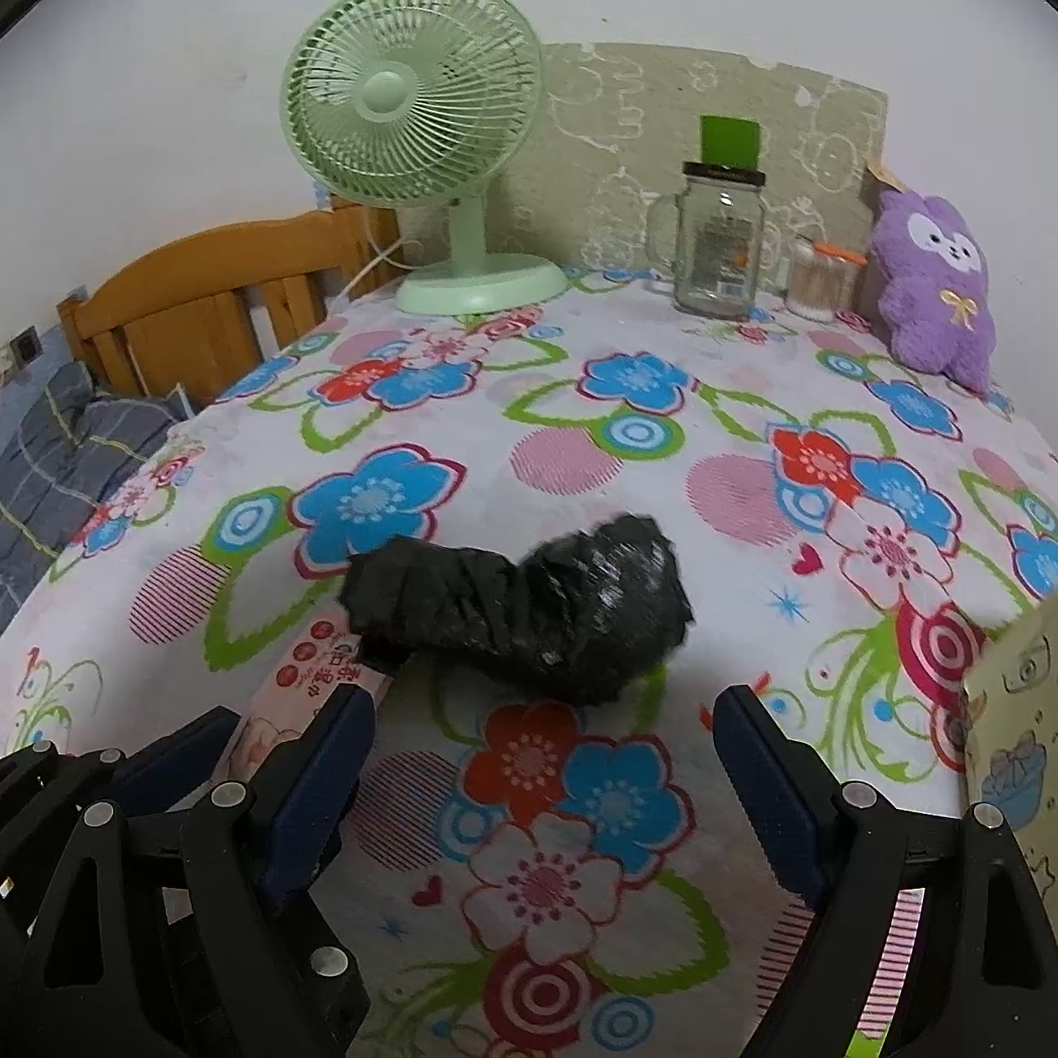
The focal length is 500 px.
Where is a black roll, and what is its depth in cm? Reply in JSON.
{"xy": [522, 607], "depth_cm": 13.4}
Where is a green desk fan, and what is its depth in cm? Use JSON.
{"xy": [417, 155], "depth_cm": 27.4}
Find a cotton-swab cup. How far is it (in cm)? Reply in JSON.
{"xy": [819, 281], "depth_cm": 37.9}
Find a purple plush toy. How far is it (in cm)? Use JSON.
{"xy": [933, 290], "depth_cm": 29.9}
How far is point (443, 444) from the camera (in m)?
0.25
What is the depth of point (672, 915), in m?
0.10
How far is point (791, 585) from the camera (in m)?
0.18
